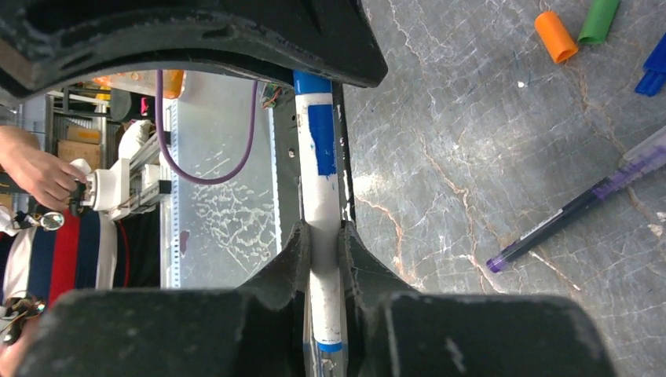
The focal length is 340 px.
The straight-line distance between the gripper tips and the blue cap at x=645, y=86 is 17.7cm.
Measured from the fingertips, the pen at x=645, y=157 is 16.6cm away.
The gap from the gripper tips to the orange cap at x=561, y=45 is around 17.8cm.
